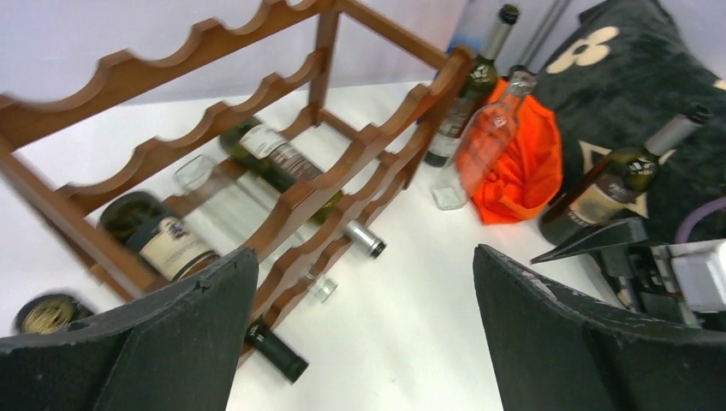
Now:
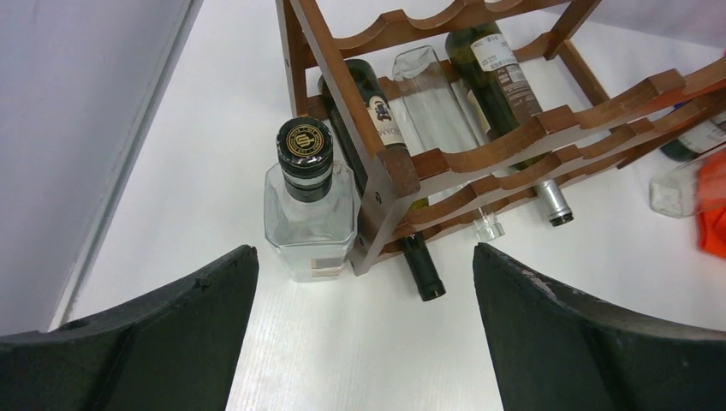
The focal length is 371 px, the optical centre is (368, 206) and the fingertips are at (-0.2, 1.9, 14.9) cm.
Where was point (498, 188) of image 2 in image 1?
[299, 256]
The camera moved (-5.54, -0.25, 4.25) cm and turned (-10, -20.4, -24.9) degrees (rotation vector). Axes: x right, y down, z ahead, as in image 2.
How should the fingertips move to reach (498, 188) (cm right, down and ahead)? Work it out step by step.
Same point in image 1: (299, 256)
Lens distortion: small
Without the rotation = (299, 256) rotated by (10, 20.4, 24.9) degrees = (428, 187)
Shift in x = 428 − 498 = -70 px
Pixels from centre = 428 − 368 = 60 px
Depth = (focal length × move right − pixels from centre × move ahead) ÷ shift = (371 × (-5.54) − 60 × 4.25) ÷ (-70) = (-2055.34 − 255) ÷ (-70) = -2310.34 ÷ (-70) = 33.0 cm
Right of the camera = (x − centre x) × depth ÷ focal length = (498 − 368) × 33.0 ÷ 371 = 11.6 cm
Down from the camera = (y − centre y) × depth ÷ focal length = (188 − 206) × 33.0 ÷ 371 = -1.6 cm
From the fingertips = (right, down, depth) − fingertips = (11.6, -1.6, 33.0) − (-0.2, 1.9, 14.9) = (11.8, -3.5, 18.1) cm
If I closed now, would that point be between the fingertips? no
